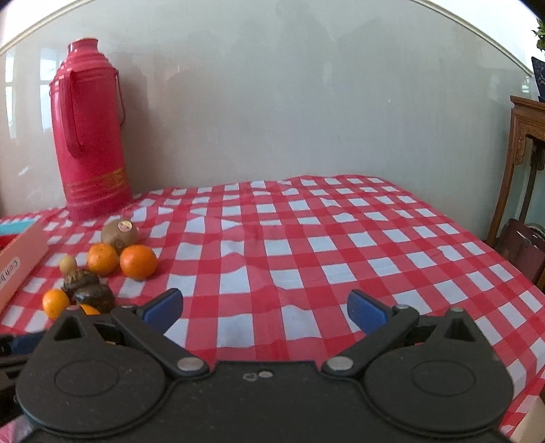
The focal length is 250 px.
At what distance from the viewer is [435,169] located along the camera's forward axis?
1.966ft

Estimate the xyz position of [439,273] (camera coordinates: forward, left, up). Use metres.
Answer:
(0.234, -0.191, -0.047)

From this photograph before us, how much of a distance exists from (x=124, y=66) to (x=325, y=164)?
0.518 m

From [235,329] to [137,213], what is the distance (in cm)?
30.9

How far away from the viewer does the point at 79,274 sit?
210 mm

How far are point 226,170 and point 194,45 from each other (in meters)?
0.293

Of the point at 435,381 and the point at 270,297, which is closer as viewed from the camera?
the point at 435,381

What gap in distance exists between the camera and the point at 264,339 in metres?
0.180

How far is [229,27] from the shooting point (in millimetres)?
397

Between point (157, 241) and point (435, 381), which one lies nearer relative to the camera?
point (435, 381)

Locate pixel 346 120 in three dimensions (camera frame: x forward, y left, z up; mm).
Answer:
(521, -178, 254)

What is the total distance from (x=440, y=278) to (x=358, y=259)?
0.327 feet

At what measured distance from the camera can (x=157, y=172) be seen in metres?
0.517

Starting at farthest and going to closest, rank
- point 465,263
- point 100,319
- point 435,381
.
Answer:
1. point 465,263
2. point 100,319
3. point 435,381

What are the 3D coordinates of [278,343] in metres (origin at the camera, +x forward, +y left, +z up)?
(0.176, -0.007, -0.083)

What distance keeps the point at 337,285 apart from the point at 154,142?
0.472m

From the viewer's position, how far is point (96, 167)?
364 millimetres

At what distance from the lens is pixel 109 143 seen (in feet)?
1.233

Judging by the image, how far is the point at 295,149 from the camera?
539 millimetres

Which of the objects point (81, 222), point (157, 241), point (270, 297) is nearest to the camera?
point (270, 297)

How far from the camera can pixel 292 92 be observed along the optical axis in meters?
0.482

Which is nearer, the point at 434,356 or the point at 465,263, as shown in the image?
the point at 434,356

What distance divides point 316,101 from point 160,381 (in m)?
0.564
